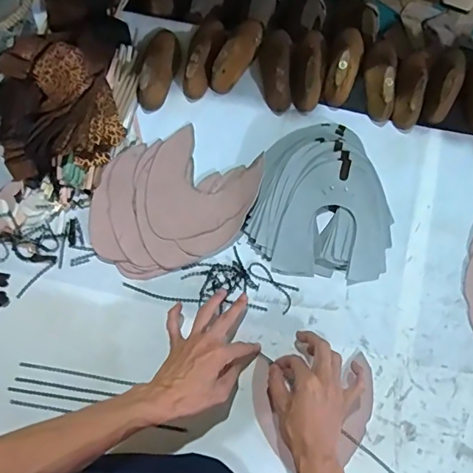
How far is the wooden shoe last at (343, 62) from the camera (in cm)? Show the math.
Opposite edges: (354, 27), (330, 106)
True size ≈ 12.8 cm
Size in pixels = √((354 - 330)² + (106 - 27)²) = 83 px
Focal length ≈ 450 px
Depth = focal length × true size / size in pixels = 450 × 12.8 / 83 = 69.4 cm
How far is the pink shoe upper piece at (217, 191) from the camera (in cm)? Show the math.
Opposite edges: (192, 126), (150, 226)
True size ≈ 16.2 cm
Size in pixels = √((192 - 150)² + (226 - 126)²) = 108 px
Depth = focal length × true size / size in pixels = 450 × 16.2 / 108 = 67.5 cm
